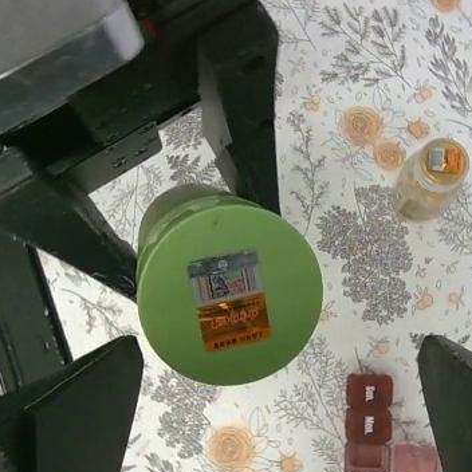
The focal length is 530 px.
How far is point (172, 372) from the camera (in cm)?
48.1
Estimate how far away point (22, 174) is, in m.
0.14
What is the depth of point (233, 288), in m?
0.14
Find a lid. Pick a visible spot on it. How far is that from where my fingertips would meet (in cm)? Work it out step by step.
Where the fingertips would meet: at (276, 350), depth ≈ 14.9 cm
Lid: at (231, 276), depth ≈ 13.6 cm
Ahead = object depth − fingertip depth = 13.6 − 14.9 = -1.3 cm
Right of the fingertips ≈ -1.2 cm
Down from the fingertips ≈ -2.1 cm
Distance = √(ahead² + right² + down²) = √((-1.3)² + (-1.2)² + (-2.1)²) = 2.7 cm
